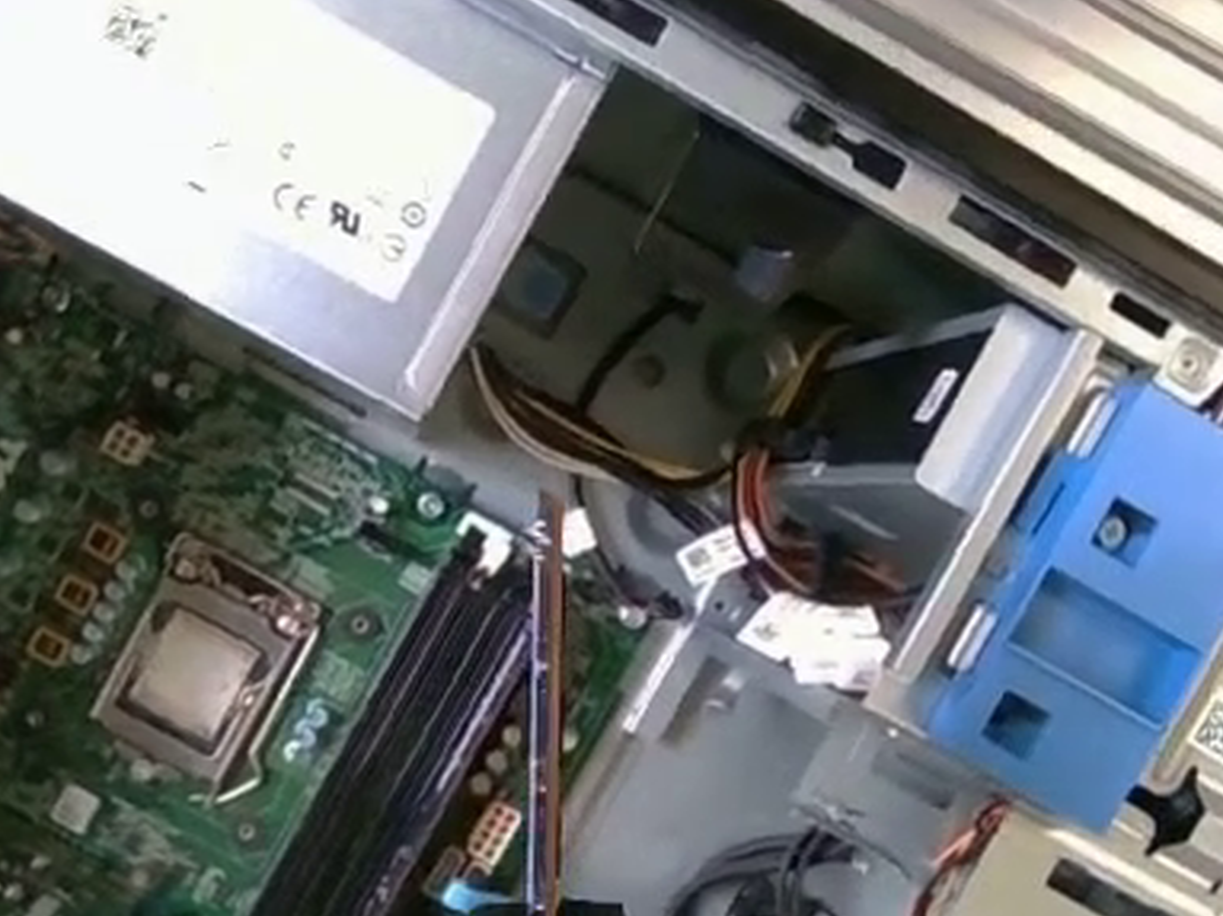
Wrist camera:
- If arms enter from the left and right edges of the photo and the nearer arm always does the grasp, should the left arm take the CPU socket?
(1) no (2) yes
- (2) yes
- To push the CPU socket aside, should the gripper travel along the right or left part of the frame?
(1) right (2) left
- (2) left
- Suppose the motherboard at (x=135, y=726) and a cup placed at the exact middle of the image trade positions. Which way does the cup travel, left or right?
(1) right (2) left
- (2) left
